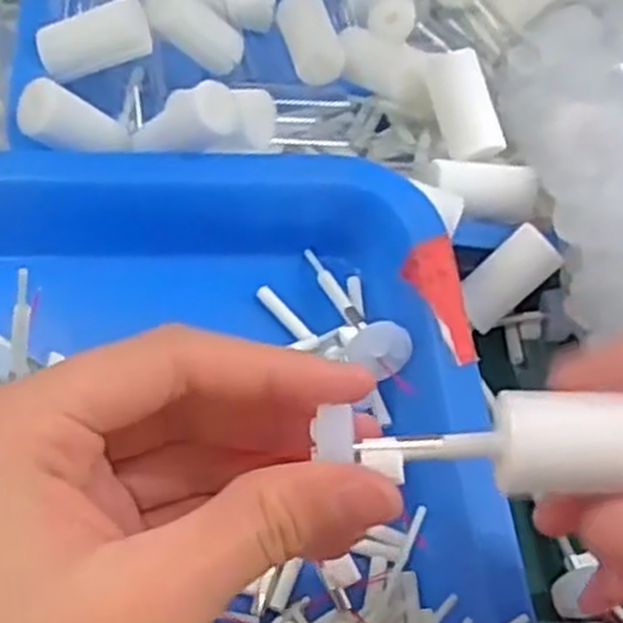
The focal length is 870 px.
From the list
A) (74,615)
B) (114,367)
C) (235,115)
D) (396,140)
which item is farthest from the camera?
(396,140)

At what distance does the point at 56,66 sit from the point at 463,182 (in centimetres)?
16.0

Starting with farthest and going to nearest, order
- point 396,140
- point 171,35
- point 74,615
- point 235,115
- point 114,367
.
point 396,140, point 171,35, point 235,115, point 114,367, point 74,615

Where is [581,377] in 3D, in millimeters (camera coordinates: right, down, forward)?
(57, 15, 192)

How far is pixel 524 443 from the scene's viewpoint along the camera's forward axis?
17.3 cm

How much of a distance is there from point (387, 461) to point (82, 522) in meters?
0.063

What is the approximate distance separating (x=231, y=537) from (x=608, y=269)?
19.8cm

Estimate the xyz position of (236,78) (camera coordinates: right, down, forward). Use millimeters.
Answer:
(-32, -94, 372)

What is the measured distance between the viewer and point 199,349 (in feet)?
0.572

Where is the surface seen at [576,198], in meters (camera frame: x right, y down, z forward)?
(0.094, -0.039, 0.331)

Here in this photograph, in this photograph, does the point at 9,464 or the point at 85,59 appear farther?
the point at 85,59

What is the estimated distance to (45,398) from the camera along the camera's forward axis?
161 millimetres

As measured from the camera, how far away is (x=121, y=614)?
147mm

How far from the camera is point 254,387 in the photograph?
0.176 m

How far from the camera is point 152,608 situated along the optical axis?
0.150 m

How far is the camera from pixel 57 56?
0.335m

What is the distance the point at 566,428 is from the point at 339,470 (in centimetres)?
4.5

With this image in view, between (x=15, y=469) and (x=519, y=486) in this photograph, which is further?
(x=519, y=486)

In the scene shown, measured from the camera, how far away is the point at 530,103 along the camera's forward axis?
1.250 ft

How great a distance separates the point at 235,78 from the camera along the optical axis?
14.63 inches

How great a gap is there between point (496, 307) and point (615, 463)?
0.567ft

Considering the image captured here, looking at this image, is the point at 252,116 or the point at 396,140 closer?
the point at 252,116
